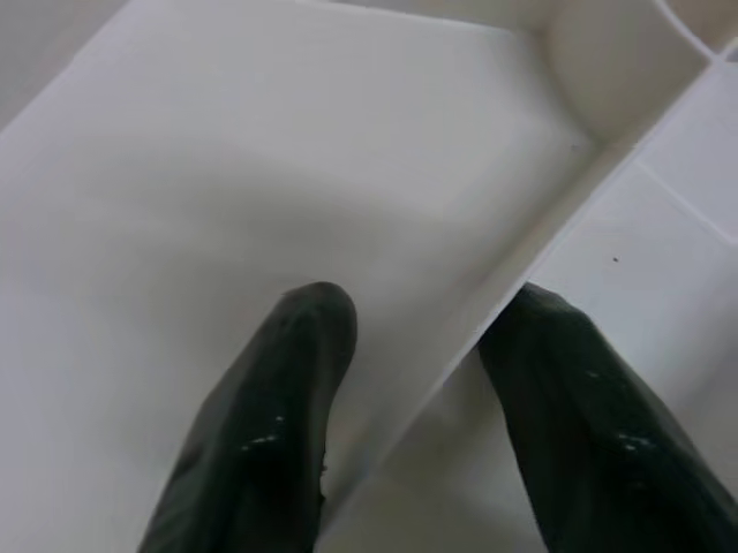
Query: Say whether the spot at (x=501, y=387) sits closer to the lens than the spot at (x=394, y=218) does. Reply YES or NO.
Result: YES
Query: Tell me the distance from the viewpoint to the rim wall at (x=490, y=304). A rough figure will do.
Result: around 0.09 m
Query: How far from the camera would you say the spot at (x=687, y=218) is? A rough figure will do.
Result: around 0.11 m
Query: Tell me the distance between the camera and the spot at (x=392, y=343). A rough figure will do.
Result: around 0.10 m
Query: Tell me how far into the scene the spot at (x=519, y=88) sits, measured from the camera. A rough figure will do.
Result: around 0.13 m
Query: how far away is the spot at (x=705, y=354) from the rim wall at (x=490, y=304)
A rough figure will do.
Result: around 0.05 m
Query: What depth does the camera see the spot at (x=705, y=354) at? A rough figure will do.
Result: around 0.10 m
Query: What's the distance to the spot at (x=514, y=135) from the camera position? A rough figure will do.
Result: around 0.12 m
